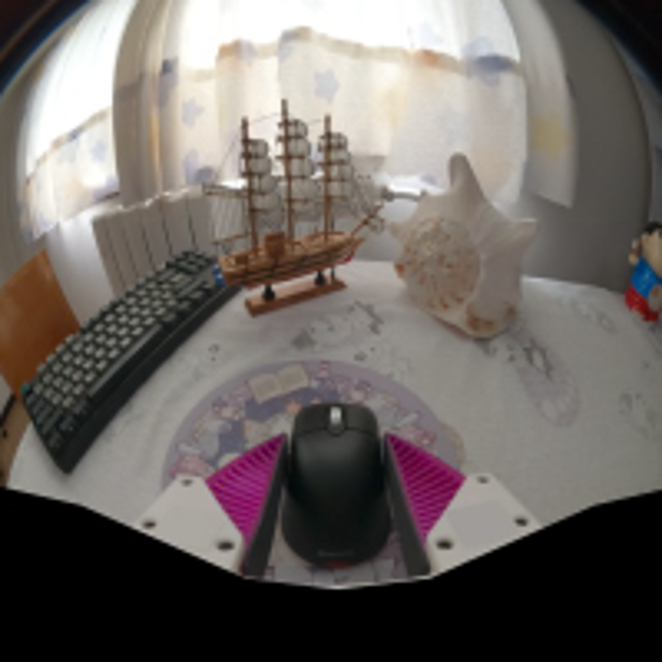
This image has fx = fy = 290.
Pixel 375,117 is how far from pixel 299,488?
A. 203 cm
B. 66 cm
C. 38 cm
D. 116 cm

B.

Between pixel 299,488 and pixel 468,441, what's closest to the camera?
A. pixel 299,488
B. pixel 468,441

A.

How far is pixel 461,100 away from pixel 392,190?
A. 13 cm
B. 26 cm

B.

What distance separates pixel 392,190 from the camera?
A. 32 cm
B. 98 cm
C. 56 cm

C.

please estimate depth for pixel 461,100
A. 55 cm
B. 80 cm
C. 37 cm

C.

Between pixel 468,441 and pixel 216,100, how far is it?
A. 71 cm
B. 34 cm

A.

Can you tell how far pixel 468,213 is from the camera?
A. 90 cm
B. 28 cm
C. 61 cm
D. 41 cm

B.

